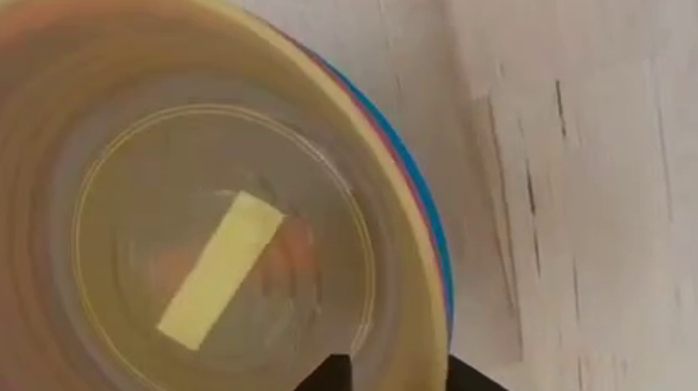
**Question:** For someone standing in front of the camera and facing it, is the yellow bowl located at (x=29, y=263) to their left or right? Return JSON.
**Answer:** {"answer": "right"}

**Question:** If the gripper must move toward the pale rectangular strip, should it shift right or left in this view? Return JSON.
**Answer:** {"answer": "left"}

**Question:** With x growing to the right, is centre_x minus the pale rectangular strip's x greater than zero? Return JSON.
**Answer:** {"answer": "yes"}

